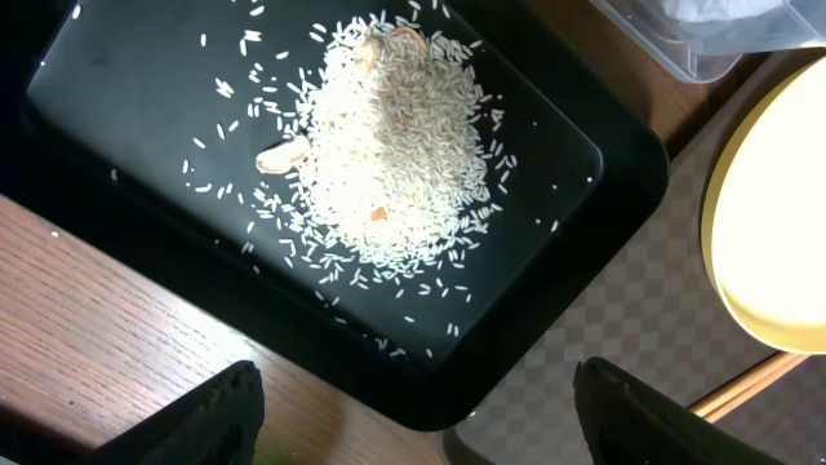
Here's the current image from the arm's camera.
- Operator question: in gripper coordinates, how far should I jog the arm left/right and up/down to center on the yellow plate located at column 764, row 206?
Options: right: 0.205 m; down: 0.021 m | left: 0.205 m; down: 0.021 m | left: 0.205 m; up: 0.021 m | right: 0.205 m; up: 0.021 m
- right: 0.205 m; down: 0.021 m
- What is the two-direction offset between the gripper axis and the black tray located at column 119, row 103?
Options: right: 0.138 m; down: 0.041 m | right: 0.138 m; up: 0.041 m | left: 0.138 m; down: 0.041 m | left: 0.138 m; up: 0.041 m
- left: 0.138 m; up: 0.041 m
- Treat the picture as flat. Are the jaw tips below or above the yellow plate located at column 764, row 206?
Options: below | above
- below
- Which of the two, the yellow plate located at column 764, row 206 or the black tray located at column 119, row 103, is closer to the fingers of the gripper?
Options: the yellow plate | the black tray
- the black tray
